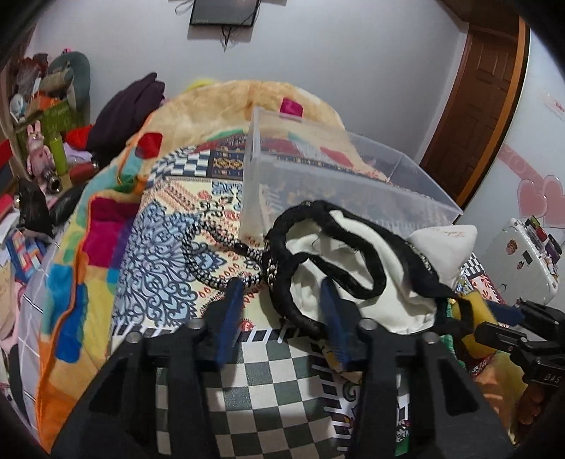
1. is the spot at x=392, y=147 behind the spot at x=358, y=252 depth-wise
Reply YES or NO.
YES
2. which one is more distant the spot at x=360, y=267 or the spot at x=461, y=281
The spot at x=461, y=281
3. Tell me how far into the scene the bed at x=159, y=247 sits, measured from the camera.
Approx. 0.152 metres
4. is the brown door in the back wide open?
No, the brown door looks closed.
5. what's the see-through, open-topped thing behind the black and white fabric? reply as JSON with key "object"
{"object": "clear plastic bin"}
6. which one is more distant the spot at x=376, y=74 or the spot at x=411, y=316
The spot at x=376, y=74
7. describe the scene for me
A bedroom-like space with a surface covered in colorful patterned cloth, holding a clear plastic bin and a bundle of black and white fabric. Black gripper fingers reach in from the bottom, and another device with a bit of yellow shows at the right edge. Behind are a pale wall, a brown wooden door, and a cluttered area with toys on the left.
